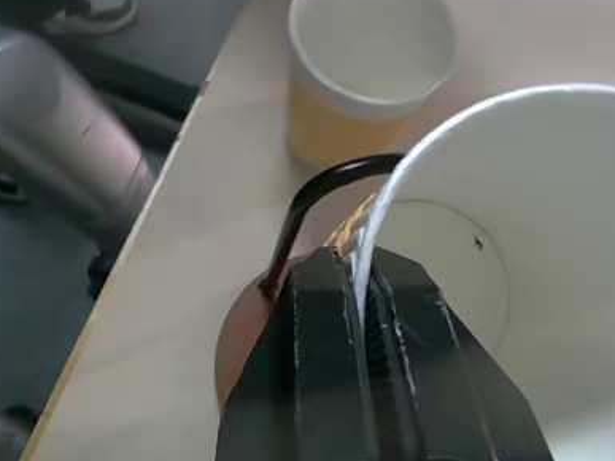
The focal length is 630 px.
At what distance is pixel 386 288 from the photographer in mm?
77

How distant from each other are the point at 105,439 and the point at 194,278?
0.08m

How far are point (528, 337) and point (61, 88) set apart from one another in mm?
386

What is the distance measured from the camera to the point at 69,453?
0.852 ft

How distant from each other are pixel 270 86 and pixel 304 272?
0.886 feet

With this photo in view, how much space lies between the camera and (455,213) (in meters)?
0.14

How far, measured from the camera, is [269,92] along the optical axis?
0.34m

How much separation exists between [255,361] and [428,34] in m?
0.23

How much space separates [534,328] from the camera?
0.14 metres

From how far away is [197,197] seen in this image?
0.31 m

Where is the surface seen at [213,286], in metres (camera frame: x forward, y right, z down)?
(0.293, -0.044, 0.026)

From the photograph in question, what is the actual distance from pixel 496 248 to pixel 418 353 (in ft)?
0.29

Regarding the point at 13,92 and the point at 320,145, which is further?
the point at 13,92

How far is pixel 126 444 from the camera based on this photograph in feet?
0.87

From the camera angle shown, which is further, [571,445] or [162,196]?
[162,196]

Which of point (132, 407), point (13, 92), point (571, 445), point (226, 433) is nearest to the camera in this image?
point (226, 433)

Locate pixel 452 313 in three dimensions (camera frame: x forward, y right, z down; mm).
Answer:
(74, 17, 10)

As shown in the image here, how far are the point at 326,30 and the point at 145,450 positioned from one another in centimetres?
19.7

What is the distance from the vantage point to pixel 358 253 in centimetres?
8.3

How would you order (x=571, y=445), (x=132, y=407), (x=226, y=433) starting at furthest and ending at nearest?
1. (x=132, y=407)
2. (x=571, y=445)
3. (x=226, y=433)

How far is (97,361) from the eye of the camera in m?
0.27

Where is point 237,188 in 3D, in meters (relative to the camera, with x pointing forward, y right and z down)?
(0.313, -0.035, -0.021)

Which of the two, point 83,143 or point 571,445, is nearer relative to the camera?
point 571,445
